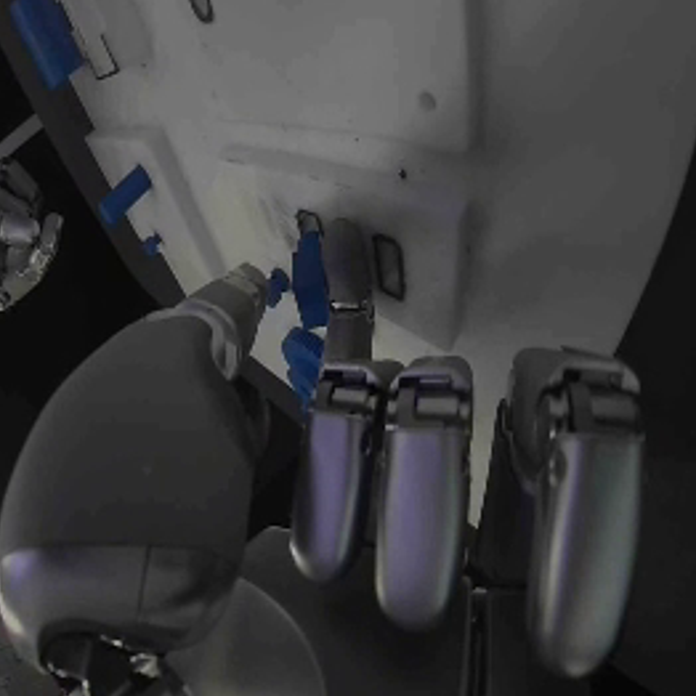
Operator: How far away from the viewer does point (490, 354) sit? Write numbers in words.
Robot: Thirteen centimetres
Operator: how far away is point (516, 216) from the camera in this shot
Write numbers in words.
Robot: Nine centimetres
Operator: How far back from the lens is point (498, 171)? Write numbers in words.
Robot: Nine centimetres
Operator: What distance separates point (535, 139) from the camera? Write numbers in words.
Robot: Eight centimetres
Operator: What is the distance between the camera and point (359, 83)? Write numbers in words.
Robot: Nine centimetres
Operator: How far away from the viewer does point (556, 118) sit? Write numbers in words.
Robot: Seven centimetres
Operator: From where this photo was taken, how far away is point (476, 144)? Write numbers in words.
Robot: Nine centimetres
